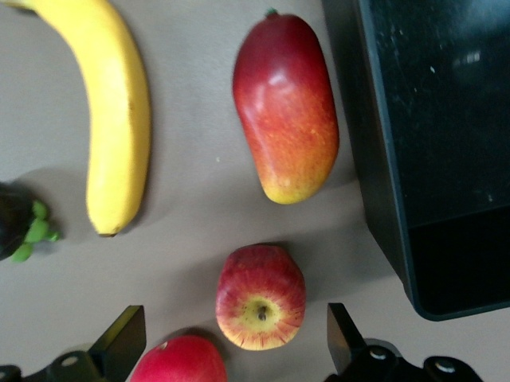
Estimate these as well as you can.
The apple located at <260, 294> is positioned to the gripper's right.
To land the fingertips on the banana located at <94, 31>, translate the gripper 95 mm left, 164 mm up and 47 mm forward.
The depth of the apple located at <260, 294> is 201 mm.
